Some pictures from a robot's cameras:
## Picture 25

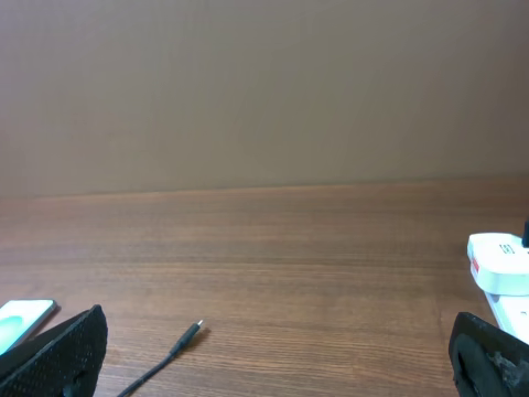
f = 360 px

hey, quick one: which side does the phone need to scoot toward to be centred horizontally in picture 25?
right
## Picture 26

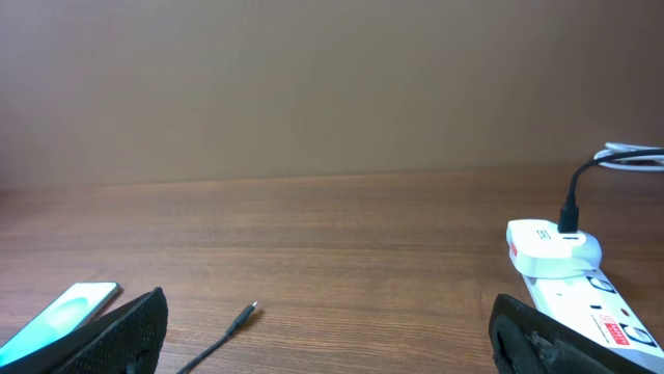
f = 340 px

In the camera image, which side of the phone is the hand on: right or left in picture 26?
right
